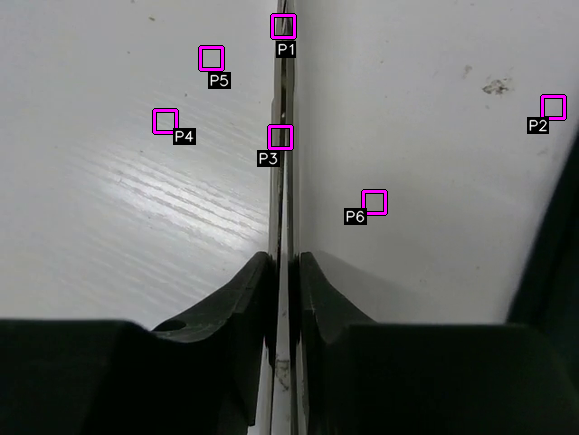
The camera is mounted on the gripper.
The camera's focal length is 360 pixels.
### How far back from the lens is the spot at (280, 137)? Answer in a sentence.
From the viewpoint of this photo, the spot at (280, 137) is 16.3 cm away.

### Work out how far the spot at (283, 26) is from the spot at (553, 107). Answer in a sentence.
The real-world distance between the spot at (283, 26) and the spot at (553, 107) is approximately 13.0 cm.

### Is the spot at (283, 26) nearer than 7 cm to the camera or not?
No

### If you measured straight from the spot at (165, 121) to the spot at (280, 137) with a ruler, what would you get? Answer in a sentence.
The direct distance between the spot at (165, 121) and the spot at (280, 137) works out to 5.4 cm.

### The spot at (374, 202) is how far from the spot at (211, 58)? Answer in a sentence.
The distance separating the spot at (211, 58) and the spot at (374, 202) is roughly 10.1 cm.

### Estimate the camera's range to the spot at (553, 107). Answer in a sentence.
The spot at (553, 107) appears at a camera distance of 16.1 cm.

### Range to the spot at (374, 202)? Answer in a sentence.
Along the camera's viewing axis, the spot at (374, 202) is 16.2 cm out.

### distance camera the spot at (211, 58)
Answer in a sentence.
The range from the camera to the spot at (211, 58) is 16.4 cm.

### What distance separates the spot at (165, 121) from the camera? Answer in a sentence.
In camera coordinates, the spot at (165, 121) has a depth of 16.4 cm.

